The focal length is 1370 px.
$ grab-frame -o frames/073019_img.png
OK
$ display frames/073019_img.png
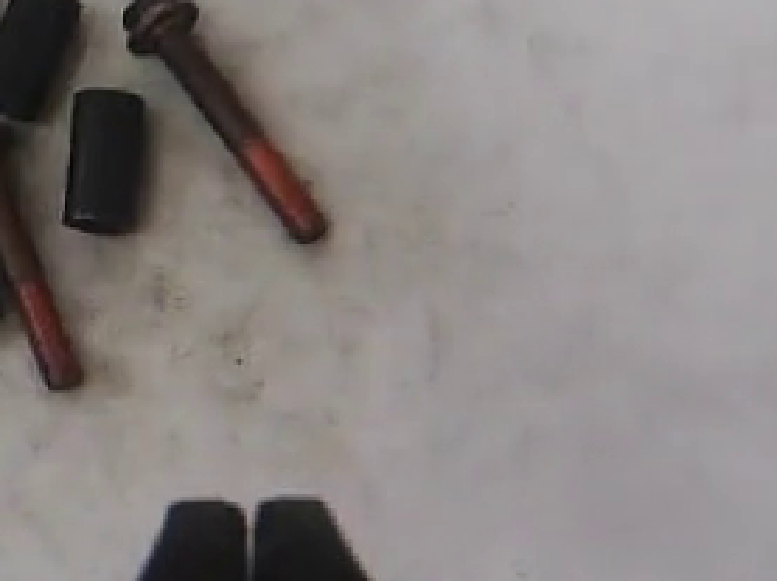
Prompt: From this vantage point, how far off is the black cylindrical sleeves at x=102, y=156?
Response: 33.1cm

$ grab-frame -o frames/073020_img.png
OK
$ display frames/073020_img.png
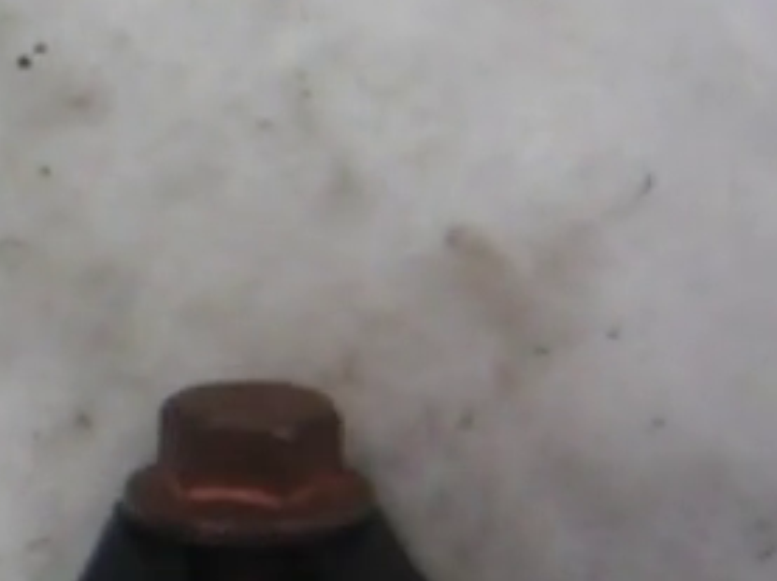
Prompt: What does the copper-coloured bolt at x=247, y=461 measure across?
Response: 1.7cm

